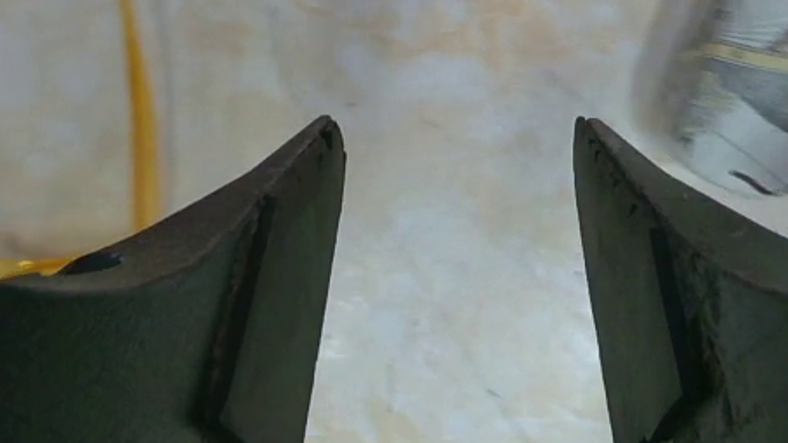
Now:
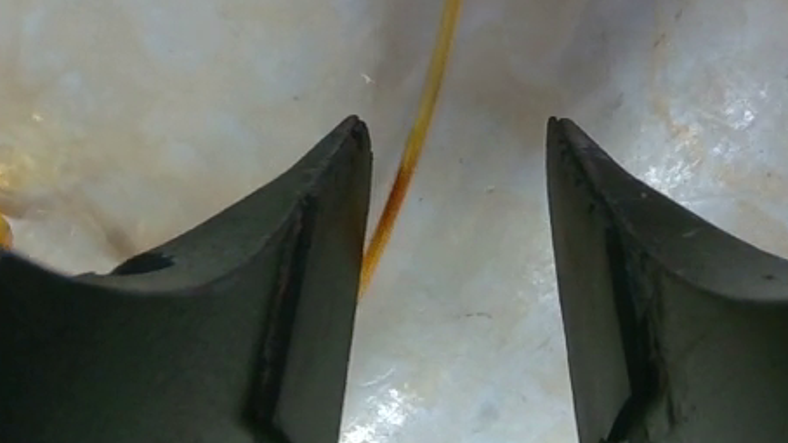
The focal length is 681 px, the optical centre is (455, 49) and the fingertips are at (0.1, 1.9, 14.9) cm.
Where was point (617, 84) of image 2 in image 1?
[270, 1]
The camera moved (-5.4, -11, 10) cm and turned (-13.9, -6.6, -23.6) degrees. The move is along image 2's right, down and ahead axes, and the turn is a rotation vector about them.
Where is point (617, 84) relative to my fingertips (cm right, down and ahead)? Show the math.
In image 1: (270, 1)
Lens distortion: small
With the camera's turn undone = (270, 1) rotated by (13.9, 6.6, 23.6) degrees = (412, -222)
Parallax in y = -222 - 84 = -306 px
Pixels from centre = -222 - 49 = -271 px
Depth = (focal length * move down - pixels from centre * move ahead) / parallax = (681 * (-11) - (-271) * 10) / (-306) = (-7491 - (-2710)) / (-306) = -4781 / (-306) = 15.6 cm
Right of the camera = (x - centre x) * depth / focal length = (617 - 455) * 15.6 / 681 = 3.7 cm
Down from the camera = (y - centre y) * depth / focal length = (84 - 49) * 15.6 / 681 = 0.8 cm
From the fingertips = (right, down, depth) - fingertips = (3.7, 0.8, 15.6) - (0.1, 1.9, 14.9) = (3.6, -1.1, 0.7) cm
Between the fingers? maybe
